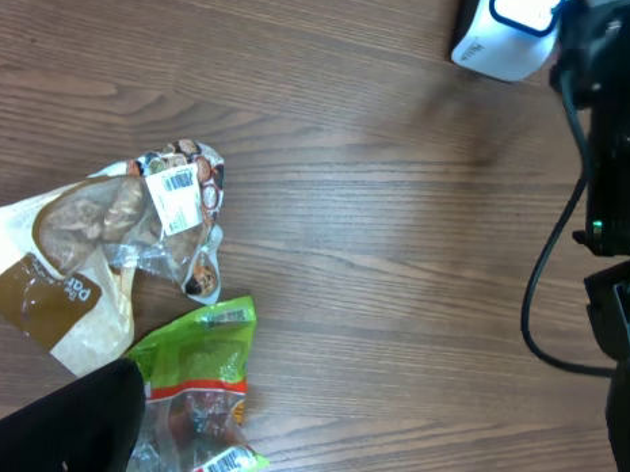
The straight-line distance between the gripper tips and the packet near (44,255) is 0.346 m.
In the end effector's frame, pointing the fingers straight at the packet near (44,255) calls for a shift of 0.250 m to the left and 0.093 m down.
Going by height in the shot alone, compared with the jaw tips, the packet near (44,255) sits higher.
